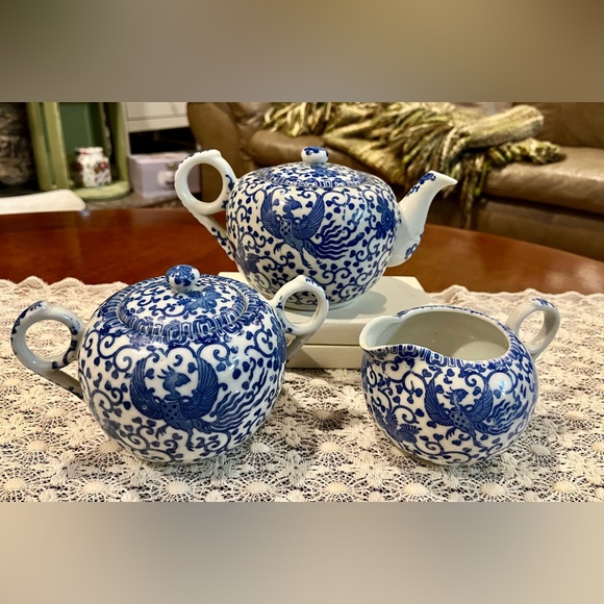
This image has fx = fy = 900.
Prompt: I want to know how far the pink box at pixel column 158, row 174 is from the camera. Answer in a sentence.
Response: The distance from the camera to the pink box at pixel column 158, row 174 is 2.38 m.

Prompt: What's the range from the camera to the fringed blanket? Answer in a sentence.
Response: The range from the camera to the fringed blanket is 1.96 m.

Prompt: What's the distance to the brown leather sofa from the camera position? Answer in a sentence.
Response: The image puts the brown leather sofa at a depth of 1.93 m.

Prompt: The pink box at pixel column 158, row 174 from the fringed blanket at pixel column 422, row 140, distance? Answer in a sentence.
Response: The Euclidean distance from the pink box at pixel column 158, row 174 to the fringed blanket at pixel column 422, row 140 measures 0.77 m.

